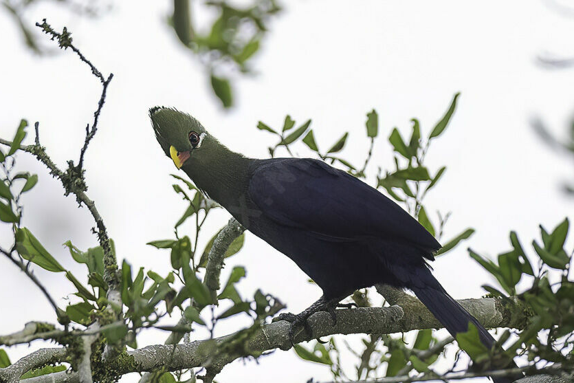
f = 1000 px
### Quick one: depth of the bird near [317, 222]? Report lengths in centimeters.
84.8 centimeters.

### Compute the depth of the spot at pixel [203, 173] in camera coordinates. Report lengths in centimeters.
90.2 centimeters.

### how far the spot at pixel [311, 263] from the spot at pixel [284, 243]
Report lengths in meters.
0.033 meters.

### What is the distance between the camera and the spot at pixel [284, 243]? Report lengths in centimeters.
86.7 centimeters.

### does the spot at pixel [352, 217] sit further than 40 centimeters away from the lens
Yes.

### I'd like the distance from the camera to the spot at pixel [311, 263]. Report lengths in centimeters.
85.0 centimeters.

